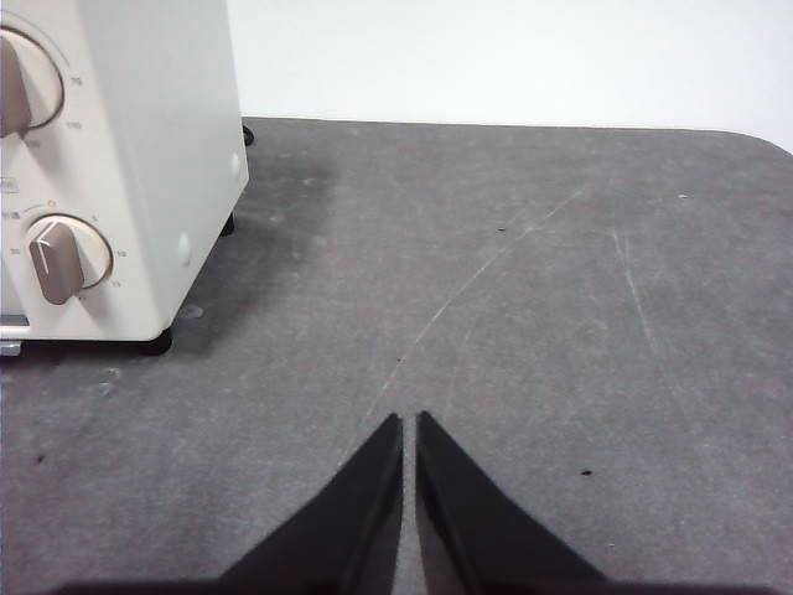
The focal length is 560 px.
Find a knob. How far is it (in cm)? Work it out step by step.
Pixel: (70, 253)
Edge pixels: (57, 215), (81, 288)
Span in the image = √((81 − 57)² + (288 − 215)²) = 77 px
Actual span ≈ 3.4 cm
Depth = focal length × actual span ÷ span in the image = 560 × 3.4 ÷ 77 = 24.7 cm
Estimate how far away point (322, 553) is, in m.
0.07
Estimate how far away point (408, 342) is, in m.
0.33
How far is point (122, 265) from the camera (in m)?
0.26
